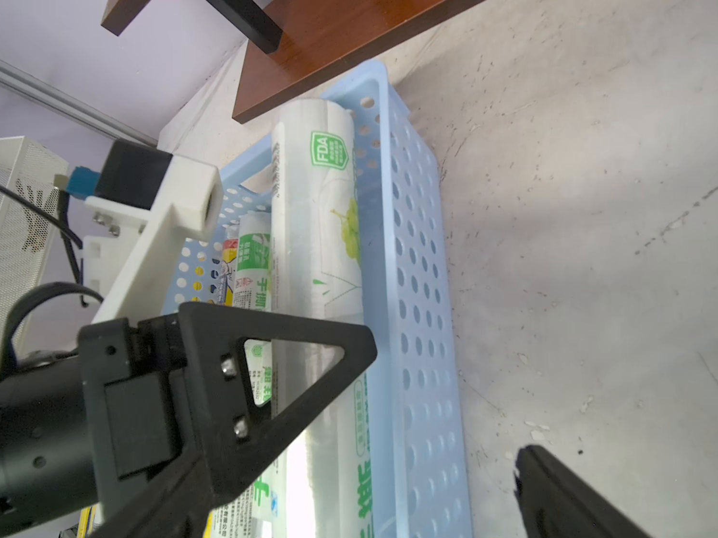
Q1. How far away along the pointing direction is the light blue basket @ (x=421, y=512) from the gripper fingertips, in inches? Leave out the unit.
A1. 0.7

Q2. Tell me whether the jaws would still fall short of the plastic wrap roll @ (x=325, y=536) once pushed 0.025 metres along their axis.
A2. No

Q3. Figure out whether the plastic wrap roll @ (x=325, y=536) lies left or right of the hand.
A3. left

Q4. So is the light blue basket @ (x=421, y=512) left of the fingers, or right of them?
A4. right

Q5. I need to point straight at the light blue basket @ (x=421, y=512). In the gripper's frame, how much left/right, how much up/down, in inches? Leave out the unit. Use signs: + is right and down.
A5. 1.0, 2.0

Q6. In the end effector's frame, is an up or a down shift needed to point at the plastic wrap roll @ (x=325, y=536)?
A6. down

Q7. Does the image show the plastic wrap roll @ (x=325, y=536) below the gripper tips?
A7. Yes

